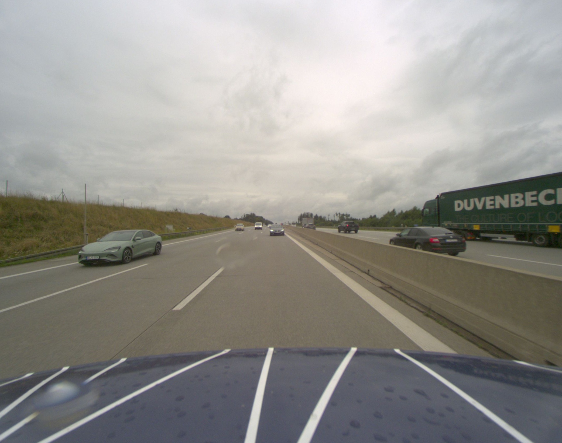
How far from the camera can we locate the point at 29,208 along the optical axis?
18.7 metres

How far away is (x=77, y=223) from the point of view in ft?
70.1

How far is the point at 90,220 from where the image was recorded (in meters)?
23.6

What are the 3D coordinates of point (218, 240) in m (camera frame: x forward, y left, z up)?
(24.60, 6.39, -1.96)

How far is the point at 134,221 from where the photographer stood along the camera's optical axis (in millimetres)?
31040

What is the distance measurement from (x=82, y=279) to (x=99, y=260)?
193cm

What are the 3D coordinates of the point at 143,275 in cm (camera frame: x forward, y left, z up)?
(826, 478, -188)

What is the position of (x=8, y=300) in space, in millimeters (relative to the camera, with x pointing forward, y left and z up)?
(5792, 6789, -1968)

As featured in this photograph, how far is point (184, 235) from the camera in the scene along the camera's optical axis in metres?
35.5

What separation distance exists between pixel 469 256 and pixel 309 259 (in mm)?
5750

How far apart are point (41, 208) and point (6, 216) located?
376cm

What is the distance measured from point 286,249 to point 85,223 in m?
20.1

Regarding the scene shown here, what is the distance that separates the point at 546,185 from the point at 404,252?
8278 mm

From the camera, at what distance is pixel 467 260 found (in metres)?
9.09

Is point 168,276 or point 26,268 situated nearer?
point 168,276

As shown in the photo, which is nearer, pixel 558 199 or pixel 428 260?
pixel 428 260

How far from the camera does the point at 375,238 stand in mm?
24744

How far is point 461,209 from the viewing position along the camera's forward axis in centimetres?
2016

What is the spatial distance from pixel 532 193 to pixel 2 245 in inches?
1238

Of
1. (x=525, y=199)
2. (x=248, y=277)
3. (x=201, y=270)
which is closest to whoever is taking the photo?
(x=248, y=277)

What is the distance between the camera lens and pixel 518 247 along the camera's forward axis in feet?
28.7

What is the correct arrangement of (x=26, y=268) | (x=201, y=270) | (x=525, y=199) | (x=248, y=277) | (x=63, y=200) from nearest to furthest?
(x=248, y=277) < (x=201, y=270) < (x=26, y=268) < (x=525, y=199) < (x=63, y=200)

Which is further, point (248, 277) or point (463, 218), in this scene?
point (463, 218)
